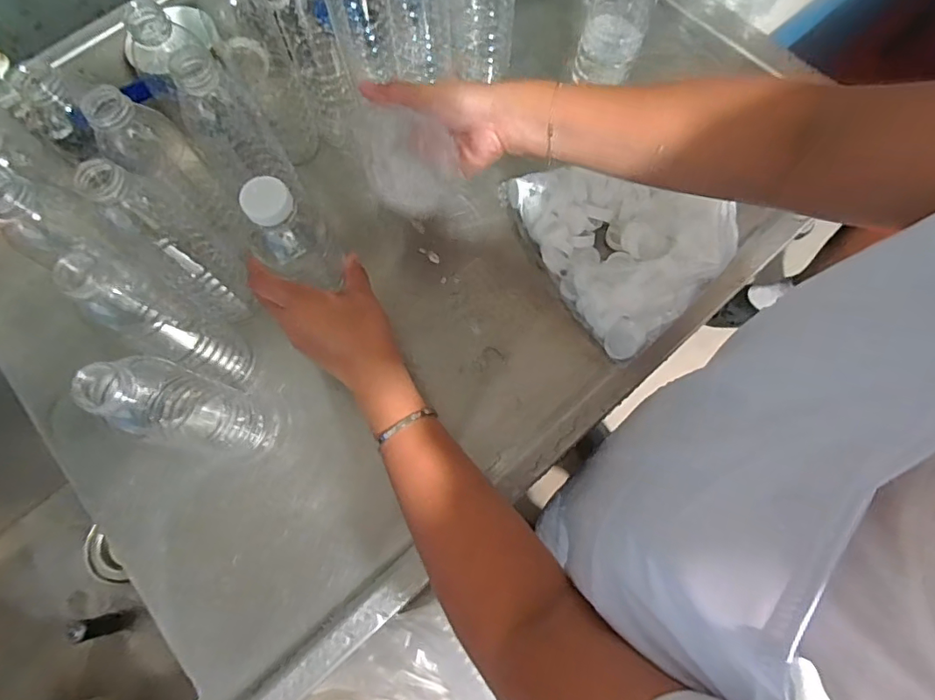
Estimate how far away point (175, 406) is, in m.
0.372
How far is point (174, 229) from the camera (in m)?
0.411
